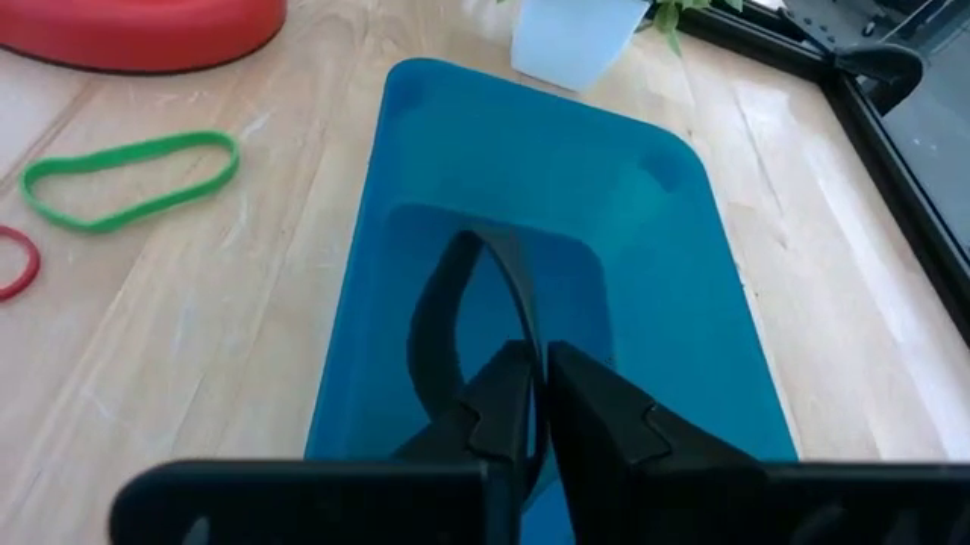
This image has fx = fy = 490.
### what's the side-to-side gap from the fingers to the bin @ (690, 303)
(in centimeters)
right 6.6

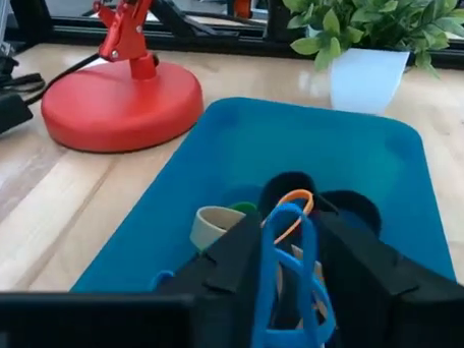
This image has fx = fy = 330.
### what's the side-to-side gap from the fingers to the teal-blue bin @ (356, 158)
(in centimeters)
right 5.7

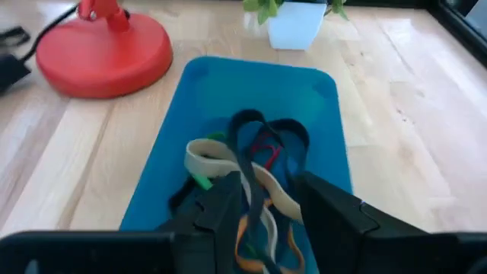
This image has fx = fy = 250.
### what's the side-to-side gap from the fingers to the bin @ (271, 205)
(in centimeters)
right 0.9

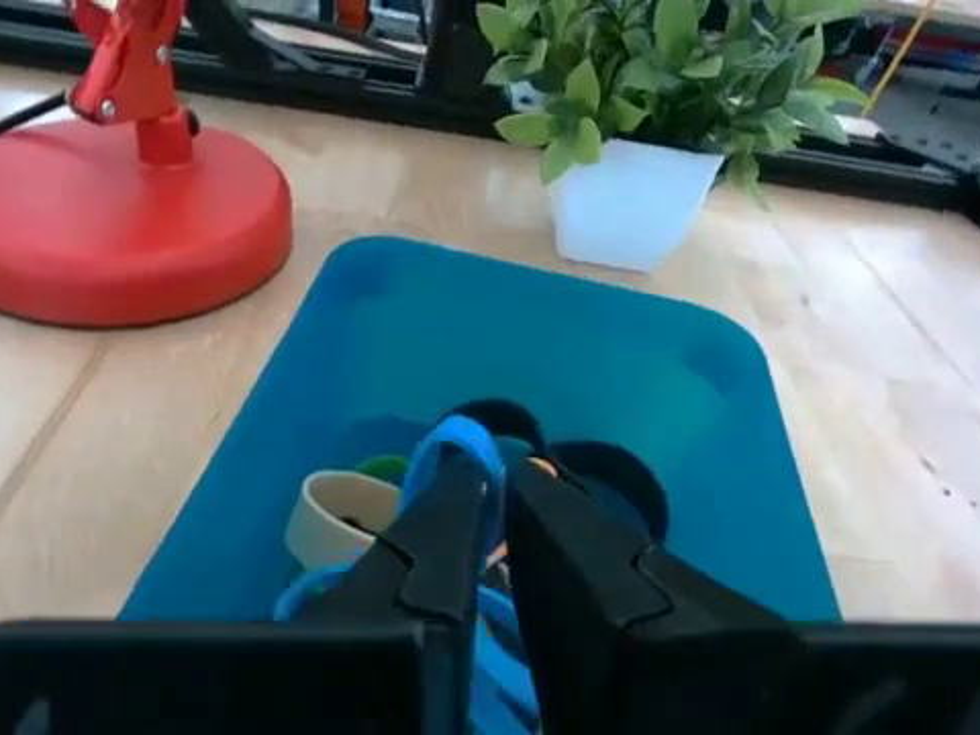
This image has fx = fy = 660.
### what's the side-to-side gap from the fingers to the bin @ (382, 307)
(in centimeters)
left 2.4

